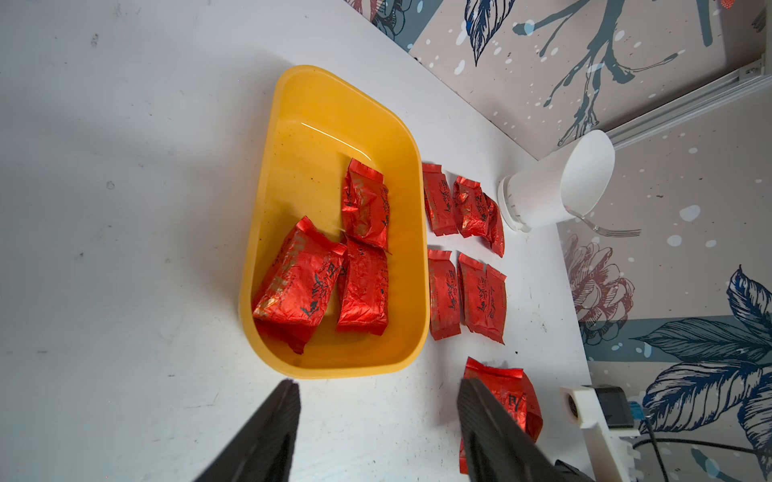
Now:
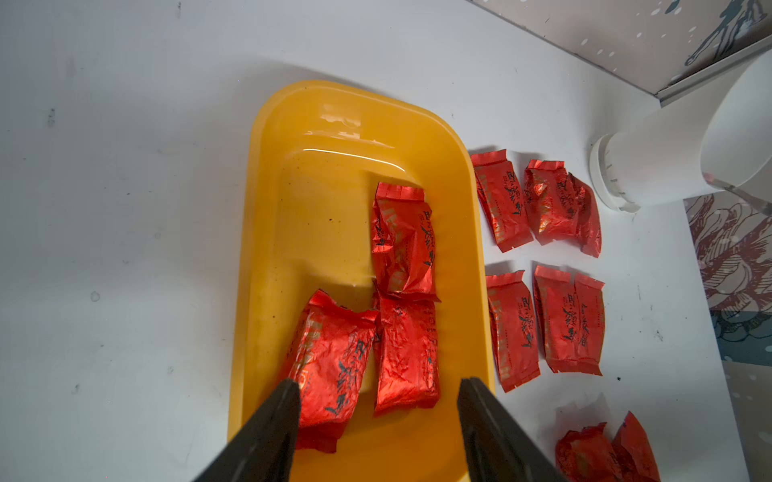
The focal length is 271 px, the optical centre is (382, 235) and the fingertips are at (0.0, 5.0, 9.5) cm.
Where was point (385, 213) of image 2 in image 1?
[355, 181]
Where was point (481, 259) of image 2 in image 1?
[424, 228]
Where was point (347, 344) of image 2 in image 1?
[322, 262]
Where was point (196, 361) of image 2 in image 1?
[191, 259]
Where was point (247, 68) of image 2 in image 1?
[256, 53]
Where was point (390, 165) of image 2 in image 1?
[360, 152]
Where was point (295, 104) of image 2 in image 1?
[304, 80]
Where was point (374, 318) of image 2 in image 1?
[343, 252]
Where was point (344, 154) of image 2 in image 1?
[327, 134]
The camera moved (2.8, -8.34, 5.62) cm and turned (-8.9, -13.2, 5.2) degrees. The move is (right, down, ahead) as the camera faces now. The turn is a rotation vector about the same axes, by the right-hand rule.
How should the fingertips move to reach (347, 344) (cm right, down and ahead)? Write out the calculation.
Match in image 1: (322, 262)
Lens distortion: small
Without the rotation = (322, 262) rotated by (8.9, 13.2, -5.2) degrees = (386, 222)
Disparity in y = 222 - 344 = -122 px
Pixels from centre = 222 - 235 = -13 px
Depth = (focal length * move down - pixels from centre * move ahead) / disparity = (271 * (-8.34) - (-13) * 5.62) / (-122) = (-2260.14 - (-73.06)) / (-122) = -2187.08 / (-122) = 17.9 cm
Right of the camera ≈ -2.3 cm
Down from the camera ≈ 6.8 cm
Offset = (right, down, depth) - fingertips = (-2.3, 6.8, 17.9) - (0.0, 5.0, 9.5) = (-2.3, 1.8, 8.4) cm
Would closing now pinch that exact spot? no
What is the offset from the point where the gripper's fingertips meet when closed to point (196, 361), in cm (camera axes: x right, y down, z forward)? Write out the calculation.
Match in image 1: (191, 259)
Lens distortion: small
Without the rotation = (191, 259) rotated by (8.9, 13.2, -5.2) degrees = (274, 229)
Disparity in y = 229 - 361 = -132 px
Pixels from centre = 229 - 235 = -6 px
Depth = (focal length * move down - pixels from centre * move ahead) / disparity = (271 * (-8.34) - (-6) * 5.62) / (-132) = (-2260.14 - (-33.72)) / (-132) = -2226.42 / (-132) = 16.9 cm
Right of the camera ≈ -11.6 cm
Down from the camera ≈ 7.4 cm
Offset = (right, down, depth) - fingertips = (-11.6, 7.4, 16.9) - (0.0, 5.0, 9.5) = (-11.6, 2.4, 7.4) cm
Would closing now pinch that exact spot? no
